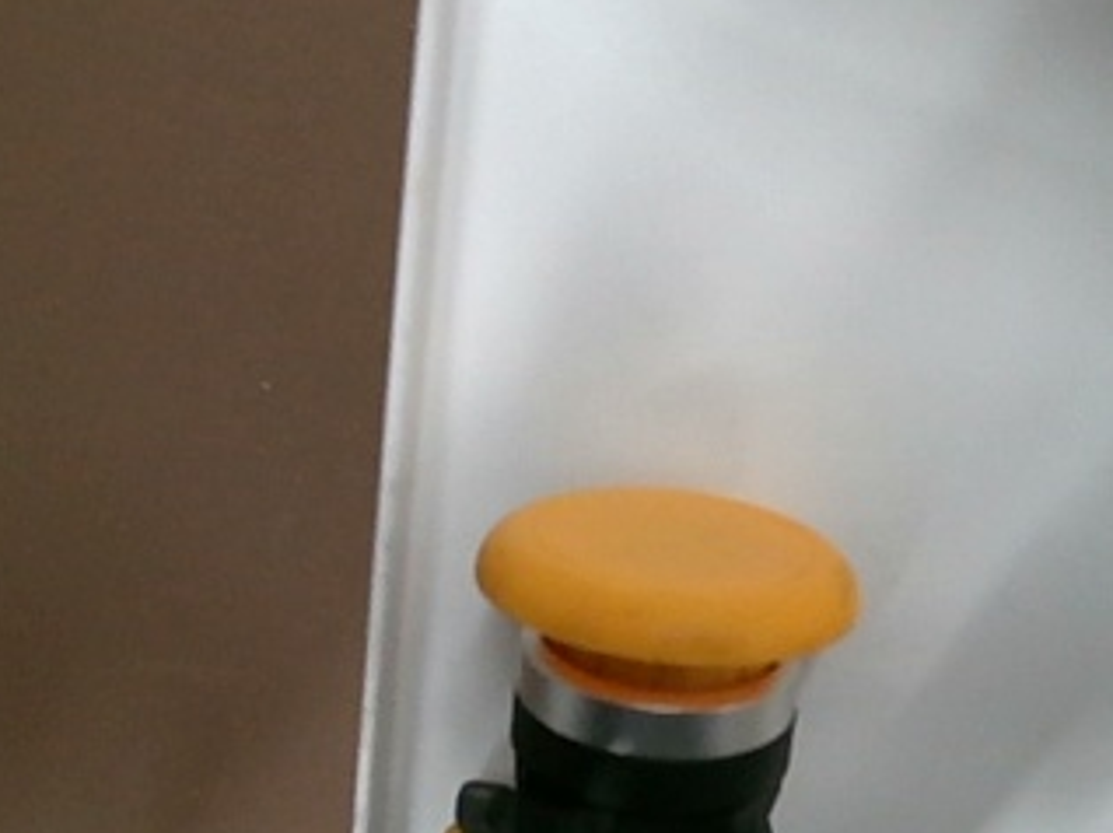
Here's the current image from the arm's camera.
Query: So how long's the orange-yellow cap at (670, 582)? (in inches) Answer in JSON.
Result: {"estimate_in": 1.5}
